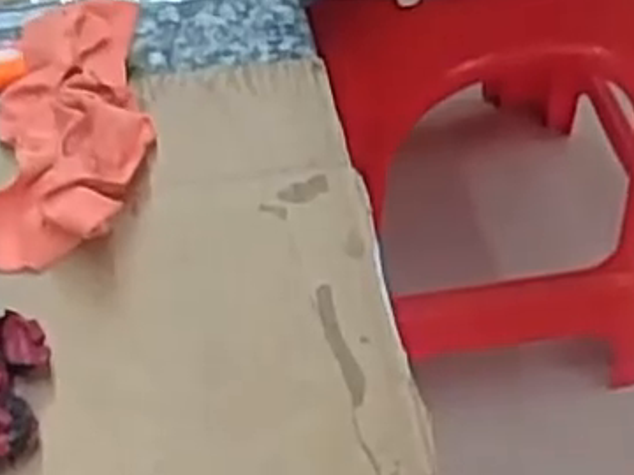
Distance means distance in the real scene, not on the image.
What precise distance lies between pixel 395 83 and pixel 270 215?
0.53 meters

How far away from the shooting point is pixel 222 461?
291mm

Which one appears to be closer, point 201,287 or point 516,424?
point 201,287

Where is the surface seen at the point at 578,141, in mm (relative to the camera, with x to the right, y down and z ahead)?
(286, -106, 1319)

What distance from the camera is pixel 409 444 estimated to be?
0.30m

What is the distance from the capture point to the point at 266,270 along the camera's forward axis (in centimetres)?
33.0

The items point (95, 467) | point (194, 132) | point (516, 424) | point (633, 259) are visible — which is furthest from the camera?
point (516, 424)

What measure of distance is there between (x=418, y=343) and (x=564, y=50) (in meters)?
0.30

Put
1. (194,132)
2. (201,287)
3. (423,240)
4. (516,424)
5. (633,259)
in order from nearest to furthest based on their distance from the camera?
(201,287)
(194,132)
(633,259)
(516,424)
(423,240)

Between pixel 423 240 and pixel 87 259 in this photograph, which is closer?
pixel 87 259

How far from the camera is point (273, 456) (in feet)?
0.96

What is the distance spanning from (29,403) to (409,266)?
3.628 ft

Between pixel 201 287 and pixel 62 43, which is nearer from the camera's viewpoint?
pixel 201 287

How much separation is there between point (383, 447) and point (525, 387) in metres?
0.85

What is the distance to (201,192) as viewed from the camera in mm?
349

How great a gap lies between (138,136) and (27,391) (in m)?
0.09

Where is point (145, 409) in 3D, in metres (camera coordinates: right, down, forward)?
(-0.045, 0.045, 0.301)

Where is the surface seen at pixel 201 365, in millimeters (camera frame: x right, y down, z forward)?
(-31, 35, 310)

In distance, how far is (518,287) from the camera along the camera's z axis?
1020 millimetres

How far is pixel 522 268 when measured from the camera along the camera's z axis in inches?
55.64

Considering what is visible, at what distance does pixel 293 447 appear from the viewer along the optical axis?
29.5 centimetres

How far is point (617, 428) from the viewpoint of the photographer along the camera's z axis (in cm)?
117.4

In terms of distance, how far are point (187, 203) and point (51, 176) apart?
42 millimetres
